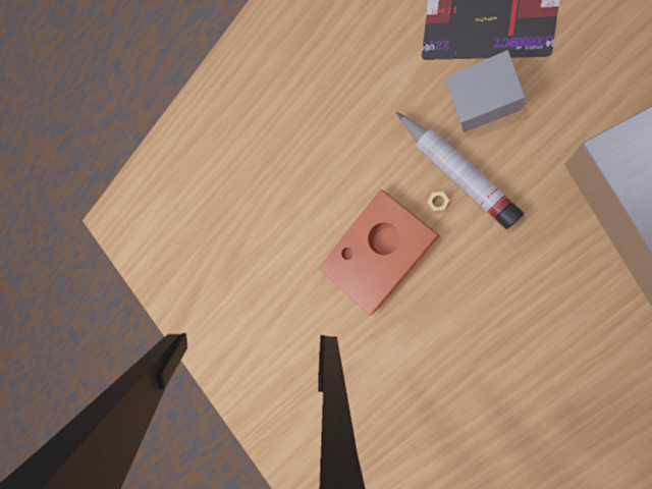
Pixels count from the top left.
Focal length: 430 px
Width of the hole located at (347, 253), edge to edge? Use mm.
9mm
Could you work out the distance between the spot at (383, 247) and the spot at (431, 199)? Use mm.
50mm
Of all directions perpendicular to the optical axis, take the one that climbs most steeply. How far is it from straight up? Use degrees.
69°
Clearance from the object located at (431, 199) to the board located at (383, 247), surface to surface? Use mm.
11mm
